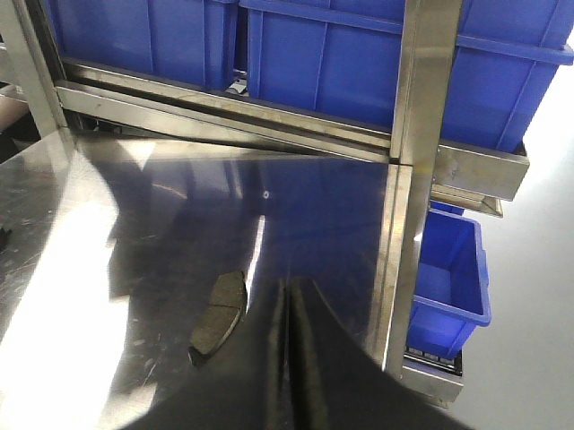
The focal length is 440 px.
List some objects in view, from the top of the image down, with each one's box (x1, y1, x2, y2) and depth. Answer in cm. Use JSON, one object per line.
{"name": "blue plastic bin", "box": [45, 0, 238, 89], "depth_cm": 74.1}
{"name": "blue plastic bin", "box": [240, 0, 574, 152], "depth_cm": 69.2}
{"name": "blue plastic bin", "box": [407, 210, 491, 359], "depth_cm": 120.5}

